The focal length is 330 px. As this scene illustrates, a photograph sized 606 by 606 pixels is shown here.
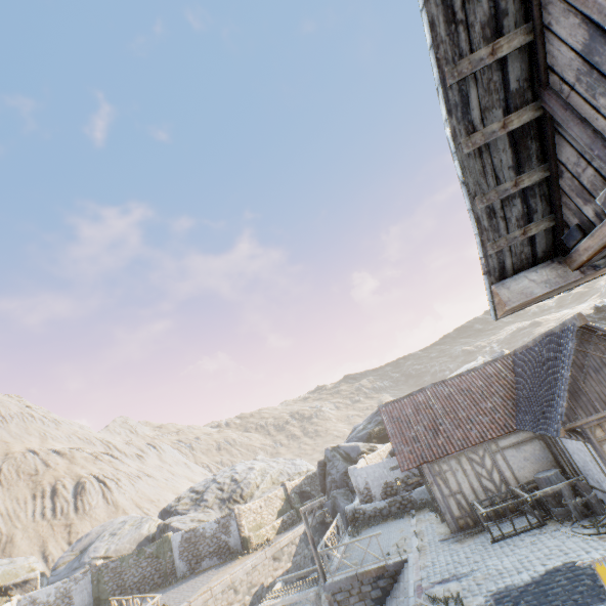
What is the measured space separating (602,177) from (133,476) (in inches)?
3087

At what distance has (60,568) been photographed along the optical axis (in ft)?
96.7

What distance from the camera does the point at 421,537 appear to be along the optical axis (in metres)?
15.4

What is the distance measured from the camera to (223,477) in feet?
128

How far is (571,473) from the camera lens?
13302mm

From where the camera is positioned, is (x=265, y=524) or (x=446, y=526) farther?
(x=265, y=524)

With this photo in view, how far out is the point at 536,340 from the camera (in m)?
14.4

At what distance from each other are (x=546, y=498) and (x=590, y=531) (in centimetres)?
252

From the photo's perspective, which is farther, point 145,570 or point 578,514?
point 145,570

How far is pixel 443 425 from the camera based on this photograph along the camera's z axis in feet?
53.5

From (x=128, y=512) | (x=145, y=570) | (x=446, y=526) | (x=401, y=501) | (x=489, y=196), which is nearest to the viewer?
(x=489, y=196)

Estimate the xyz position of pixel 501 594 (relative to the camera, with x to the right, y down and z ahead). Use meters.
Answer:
(5.57, 8.20, 9.37)

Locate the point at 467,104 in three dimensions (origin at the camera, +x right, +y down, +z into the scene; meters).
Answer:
(1.17, -1.41, 2.34)

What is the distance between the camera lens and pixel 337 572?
15170mm

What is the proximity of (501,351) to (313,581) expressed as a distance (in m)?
28.5

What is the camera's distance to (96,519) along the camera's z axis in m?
48.3

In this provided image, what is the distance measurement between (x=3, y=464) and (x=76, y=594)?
46.8 metres

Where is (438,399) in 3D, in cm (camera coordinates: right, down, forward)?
(724, 517, 1769)

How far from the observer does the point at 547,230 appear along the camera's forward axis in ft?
9.32

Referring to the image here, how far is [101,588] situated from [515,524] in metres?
31.0

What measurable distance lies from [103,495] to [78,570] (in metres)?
29.9

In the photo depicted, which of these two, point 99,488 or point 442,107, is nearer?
point 442,107

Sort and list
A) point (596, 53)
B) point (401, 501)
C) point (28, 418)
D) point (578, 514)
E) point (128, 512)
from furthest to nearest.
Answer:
point (28, 418) → point (128, 512) → point (401, 501) → point (578, 514) → point (596, 53)
